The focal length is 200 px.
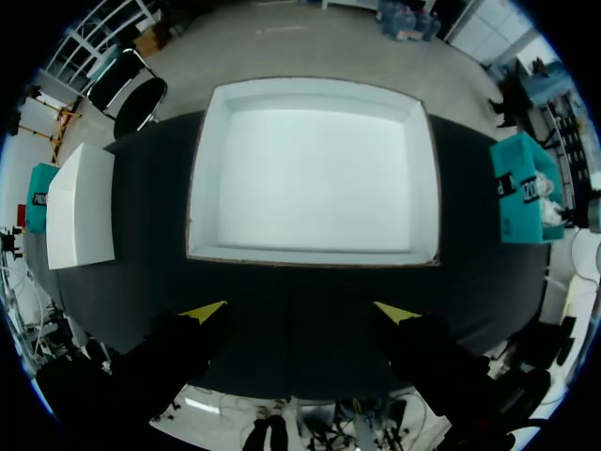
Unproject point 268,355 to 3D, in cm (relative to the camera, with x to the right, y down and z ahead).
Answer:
(-7.1, 25.7, 34.8)

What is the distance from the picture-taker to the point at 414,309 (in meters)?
0.348

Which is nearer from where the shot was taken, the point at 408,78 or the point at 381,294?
the point at 381,294

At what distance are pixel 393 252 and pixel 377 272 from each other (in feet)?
0.162

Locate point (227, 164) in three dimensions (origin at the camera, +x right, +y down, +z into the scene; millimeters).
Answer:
(-143, -127, 348)

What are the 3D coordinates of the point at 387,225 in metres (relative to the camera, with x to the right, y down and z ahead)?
(0.159, -0.010, 0.346)

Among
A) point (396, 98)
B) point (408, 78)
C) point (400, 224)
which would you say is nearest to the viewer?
point (396, 98)

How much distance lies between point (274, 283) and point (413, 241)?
0.270 metres

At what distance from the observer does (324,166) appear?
34.8 cm

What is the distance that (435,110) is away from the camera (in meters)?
0.573

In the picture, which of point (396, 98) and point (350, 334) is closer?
point (396, 98)

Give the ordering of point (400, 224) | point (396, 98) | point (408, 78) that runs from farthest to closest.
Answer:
1. point (408, 78)
2. point (400, 224)
3. point (396, 98)

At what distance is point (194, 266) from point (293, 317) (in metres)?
0.217

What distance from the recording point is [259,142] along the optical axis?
34.8 centimetres

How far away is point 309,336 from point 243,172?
339mm

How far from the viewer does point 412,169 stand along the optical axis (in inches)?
13.05

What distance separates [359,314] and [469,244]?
31.4 centimetres

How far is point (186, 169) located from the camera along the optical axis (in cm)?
35.0

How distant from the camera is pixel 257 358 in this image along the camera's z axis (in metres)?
0.348

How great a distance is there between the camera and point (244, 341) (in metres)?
0.348

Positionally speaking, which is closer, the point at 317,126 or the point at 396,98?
the point at 396,98

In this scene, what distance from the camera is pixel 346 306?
34.8cm

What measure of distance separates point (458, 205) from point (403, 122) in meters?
0.225
